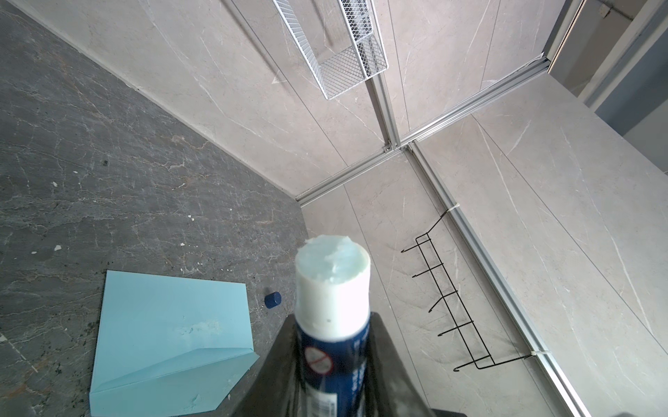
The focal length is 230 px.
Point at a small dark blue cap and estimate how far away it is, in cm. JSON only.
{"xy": [272, 300], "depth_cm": 47.5}
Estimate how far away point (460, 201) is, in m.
0.73
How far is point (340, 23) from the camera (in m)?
0.48
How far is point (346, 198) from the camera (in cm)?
89.6
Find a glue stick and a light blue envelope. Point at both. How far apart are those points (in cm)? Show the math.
Glue stick: at (332, 262), depth ≈ 7.0 cm
Light blue envelope: at (175, 353), depth ≈ 28.7 cm
Difference in the image plane ≈ 25.4 cm
Depth difference = 28.7 − 7.0 = 21.7 cm
Straight-line distance = √(difference in the image plane² + depth difference²) = √(25.4² + 21.7²) = 33.4 cm
